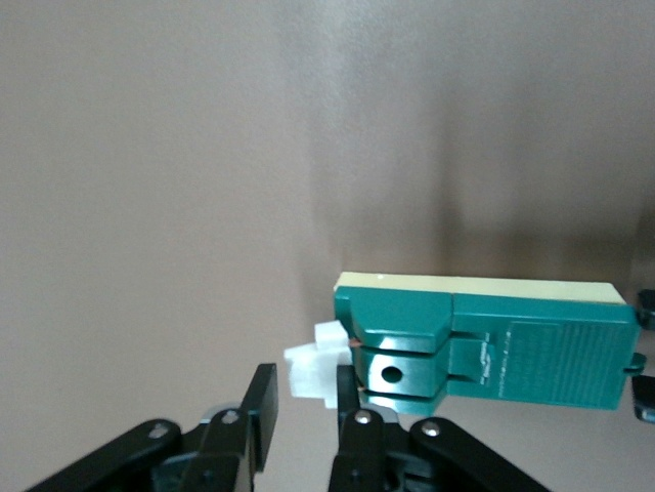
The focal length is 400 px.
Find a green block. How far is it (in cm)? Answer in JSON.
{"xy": [433, 345], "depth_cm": 14.6}
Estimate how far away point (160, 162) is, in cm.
20.1
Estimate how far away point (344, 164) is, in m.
0.177
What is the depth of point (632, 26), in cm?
13.4
